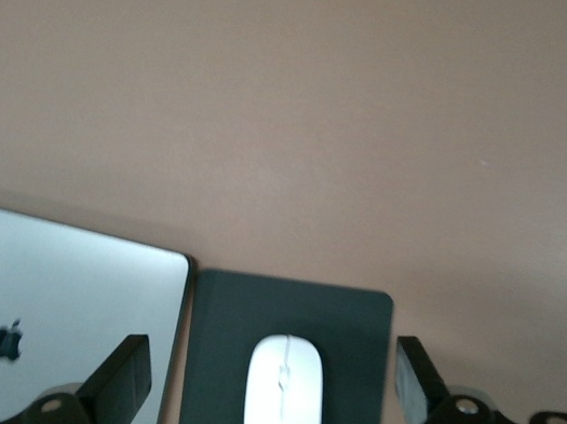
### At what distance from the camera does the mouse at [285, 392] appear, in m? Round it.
0.32

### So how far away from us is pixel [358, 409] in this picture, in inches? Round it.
13

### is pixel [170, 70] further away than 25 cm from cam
yes

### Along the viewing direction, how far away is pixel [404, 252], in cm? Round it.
33

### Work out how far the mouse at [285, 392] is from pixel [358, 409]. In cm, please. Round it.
6

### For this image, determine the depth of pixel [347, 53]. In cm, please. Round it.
34

